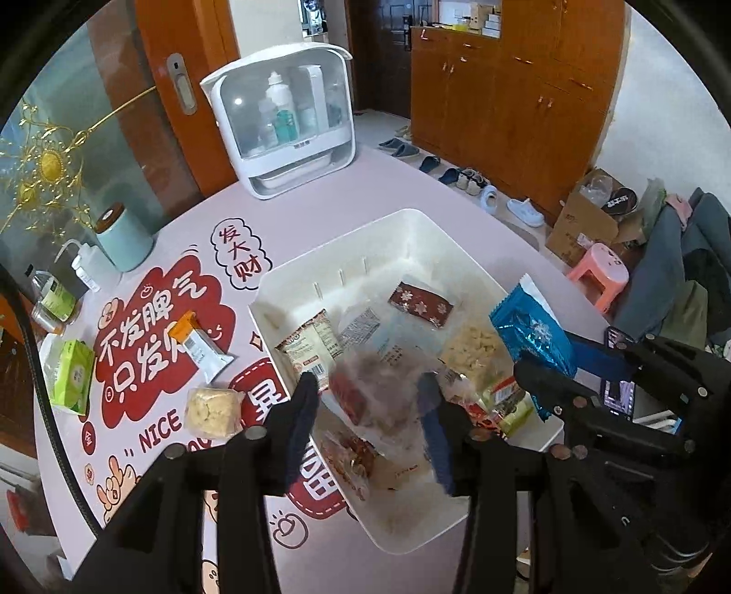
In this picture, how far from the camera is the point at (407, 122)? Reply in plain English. Maybe 237.5 cm.
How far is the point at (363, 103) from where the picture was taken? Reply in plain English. Roughly 264.1 cm.
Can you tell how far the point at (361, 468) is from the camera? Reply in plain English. The camera is 21.7 cm from the point at (361, 468).
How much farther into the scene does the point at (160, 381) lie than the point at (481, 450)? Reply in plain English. The gap is 27.0 cm.
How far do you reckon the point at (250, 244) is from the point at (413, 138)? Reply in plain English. roughly 211.5 cm
